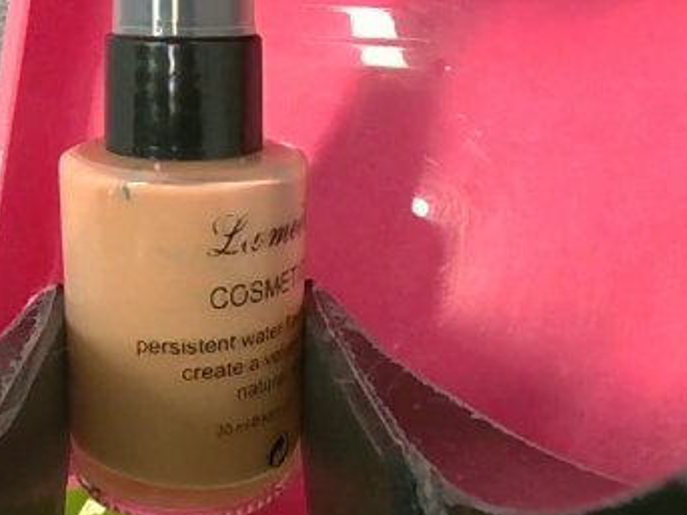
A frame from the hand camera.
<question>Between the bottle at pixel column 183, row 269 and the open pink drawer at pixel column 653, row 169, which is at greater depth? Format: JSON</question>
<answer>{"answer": "open pink drawer"}</answer>
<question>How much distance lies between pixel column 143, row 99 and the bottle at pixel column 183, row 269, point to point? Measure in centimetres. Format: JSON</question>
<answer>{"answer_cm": 2.4}</answer>
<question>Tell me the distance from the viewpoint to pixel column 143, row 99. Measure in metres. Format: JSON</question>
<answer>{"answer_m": 0.115}</answer>
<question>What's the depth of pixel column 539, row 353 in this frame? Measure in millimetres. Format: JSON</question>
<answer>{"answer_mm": 172}</answer>
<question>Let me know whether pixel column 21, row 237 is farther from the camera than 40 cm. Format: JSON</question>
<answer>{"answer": false}</answer>
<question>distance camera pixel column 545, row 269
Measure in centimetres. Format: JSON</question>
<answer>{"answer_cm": 17.3}</answer>
